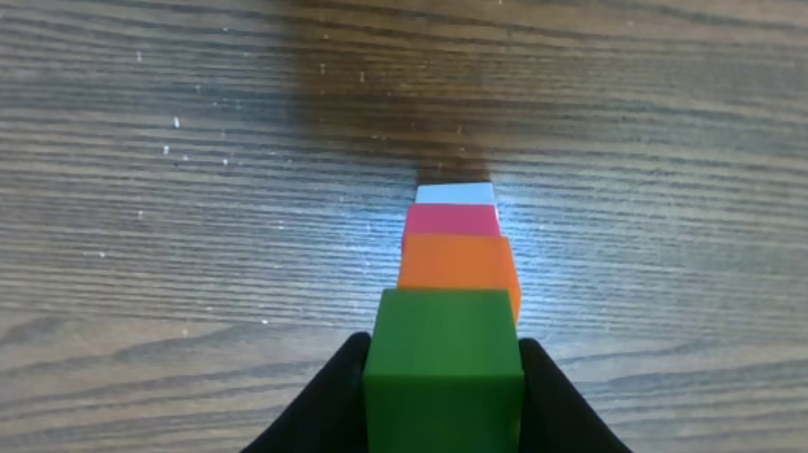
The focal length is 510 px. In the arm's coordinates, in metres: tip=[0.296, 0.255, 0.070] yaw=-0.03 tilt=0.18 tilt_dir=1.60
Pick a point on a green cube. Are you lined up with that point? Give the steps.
Green cube: pixel (443, 397)
Where the gripper would land: (443, 362)
Error right in the image ≈ 0.000 m
Error up in the image ≈ 0.008 m (measured parallel to the ground, though from here the point appears below the landing spot)
Image right, in the arm's axes = (cos(yaw), sin(yaw)) = (cos(-0.03), sin(-0.03)) = (1.000, -0.030)
Image up, in the arm's axes = (-sin(yaw), cos(yaw)) = (0.030, 1.000)
Move = error right * image right + error up * image up = 0.000 * (1.000, -0.030) + 0.008 * (0.030, 1.000) = (0.000, 0.008) m
New position = tip + move = (0.296, 0.255) + (0.000, 0.008) = (0.296, 0.263) m
Length of the move = sqrt(0.000^2 + 0.008^2) = 0.008 m
Lined up (within 0.02 m)? 0.008 < 0.02, so yes
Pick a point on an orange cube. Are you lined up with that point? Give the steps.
Orange cube: pixel (460, 259)
Where the gripper would land: (443, 362)
Error right in the image ≈ 0.003 m
Error up in the image ≈ 0.014 m
Image right, in the arm's axes = (cos(yaw), sin(yaw)) = (cos(-0.03), sin(-0.03)) = (1.000, -0.030)
Image up, in the arm's axes = (-sin(yaw), cos(yaw)) = (0.030, 1.000)
Move = error right * image right + error up * image up = 0.003 * (1.000, -0.030) + 0.014 * (0.030, 1.000) = (0.003, 0.014) m
New position = tip + move = (0.296, 0.255) + (0.003, 0.014) = (0.299, 0.269) m
Length of the move = sqrt(0.003^2 + 0.014^2) = 0.014 m
Lined up (within 0.02 m)? 0.014 < 0.02, so yes
